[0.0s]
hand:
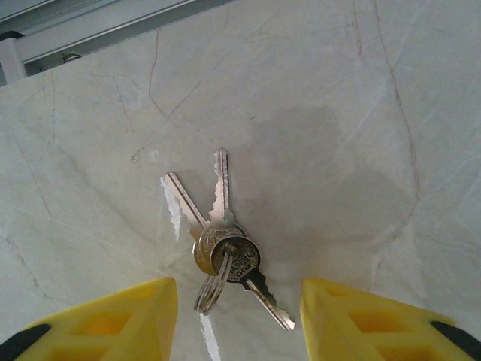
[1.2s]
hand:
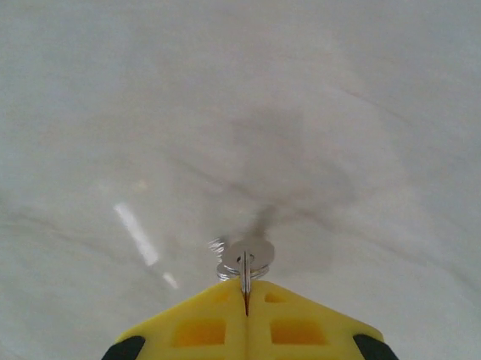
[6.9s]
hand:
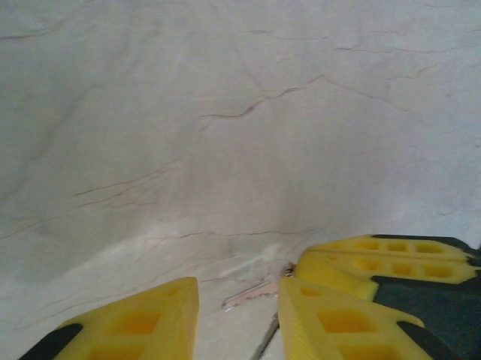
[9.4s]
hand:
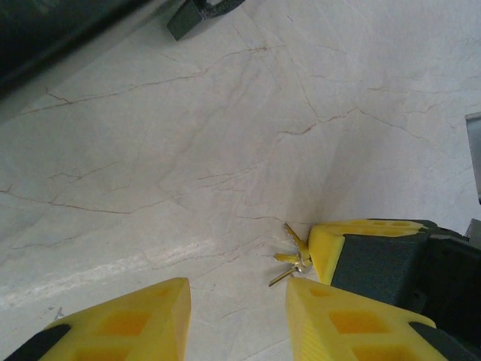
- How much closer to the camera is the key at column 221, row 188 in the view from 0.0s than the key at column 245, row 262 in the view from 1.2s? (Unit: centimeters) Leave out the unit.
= 2.2
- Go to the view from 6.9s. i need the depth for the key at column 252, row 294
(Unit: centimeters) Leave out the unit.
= 15.6
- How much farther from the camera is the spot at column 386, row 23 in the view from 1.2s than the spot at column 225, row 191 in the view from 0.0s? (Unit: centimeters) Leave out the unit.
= 2.0
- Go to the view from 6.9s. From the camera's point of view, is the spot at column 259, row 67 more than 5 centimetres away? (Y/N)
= Y
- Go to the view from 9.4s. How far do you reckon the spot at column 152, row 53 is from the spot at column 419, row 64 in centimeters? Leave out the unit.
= 20.8
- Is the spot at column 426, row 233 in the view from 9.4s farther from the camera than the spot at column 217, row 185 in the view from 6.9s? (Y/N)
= Y
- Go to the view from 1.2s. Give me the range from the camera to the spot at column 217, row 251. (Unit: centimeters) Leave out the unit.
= 13.7
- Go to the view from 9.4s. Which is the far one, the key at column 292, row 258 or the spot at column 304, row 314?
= key at column 292, row 258
